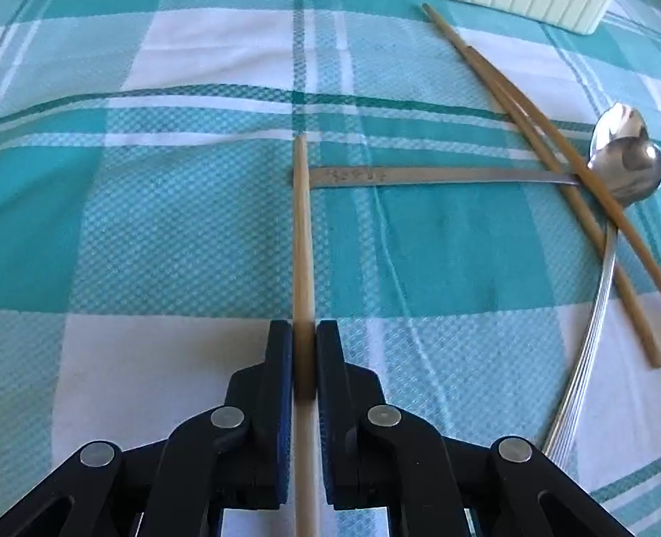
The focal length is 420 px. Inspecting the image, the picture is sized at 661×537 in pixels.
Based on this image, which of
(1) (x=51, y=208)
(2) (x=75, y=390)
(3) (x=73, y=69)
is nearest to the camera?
(2) (x=75, y=390)

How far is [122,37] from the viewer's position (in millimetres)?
172

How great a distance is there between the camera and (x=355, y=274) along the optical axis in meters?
0.14

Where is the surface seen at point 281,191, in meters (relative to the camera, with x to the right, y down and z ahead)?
(-0.018, -0.028, 0.149)

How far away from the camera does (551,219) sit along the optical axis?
0.538 ft

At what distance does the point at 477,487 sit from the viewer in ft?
0.22

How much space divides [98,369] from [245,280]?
0.06m

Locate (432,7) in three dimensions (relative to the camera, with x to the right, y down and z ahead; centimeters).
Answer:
(6.4, -15.2, 21.2)

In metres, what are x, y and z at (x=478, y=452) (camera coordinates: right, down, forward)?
(0.029, 0.036, 0.074)

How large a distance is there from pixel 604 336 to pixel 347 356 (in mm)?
108

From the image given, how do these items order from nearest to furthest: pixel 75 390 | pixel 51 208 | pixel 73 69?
pixel 75 390, pixel 51 208, pixel 73 69

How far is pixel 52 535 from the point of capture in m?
0.05

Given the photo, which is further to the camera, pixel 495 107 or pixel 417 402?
pixel 495 107

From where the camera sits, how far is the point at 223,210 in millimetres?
142

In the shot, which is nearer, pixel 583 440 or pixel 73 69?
pixel 583 440

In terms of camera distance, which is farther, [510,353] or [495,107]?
[495,107]

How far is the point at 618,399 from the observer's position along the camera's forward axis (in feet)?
0.44

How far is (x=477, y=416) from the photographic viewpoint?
0.13 meters

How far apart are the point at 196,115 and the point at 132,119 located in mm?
28

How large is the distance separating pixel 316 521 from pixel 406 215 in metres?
0.11

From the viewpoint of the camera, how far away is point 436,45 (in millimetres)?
201

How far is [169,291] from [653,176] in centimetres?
20.9

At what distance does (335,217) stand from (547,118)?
0.12 meters
